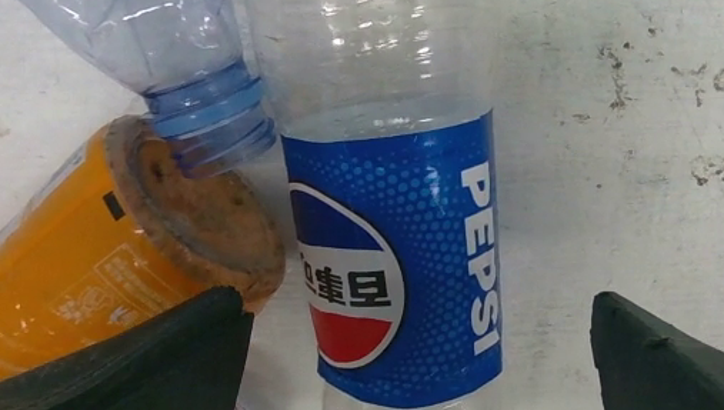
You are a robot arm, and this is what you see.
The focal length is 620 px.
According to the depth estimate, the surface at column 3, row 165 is 202 mm from the camera.
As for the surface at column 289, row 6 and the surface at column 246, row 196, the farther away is the surface at column 246, row 196.
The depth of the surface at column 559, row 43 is 196 mm.
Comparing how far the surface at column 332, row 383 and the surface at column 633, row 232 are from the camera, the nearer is the surface at column 332, row 383.
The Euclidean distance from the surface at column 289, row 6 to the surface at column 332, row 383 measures 101 mm.
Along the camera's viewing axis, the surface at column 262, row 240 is 184 mm out.
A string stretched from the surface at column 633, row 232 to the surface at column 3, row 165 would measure 208 mm.
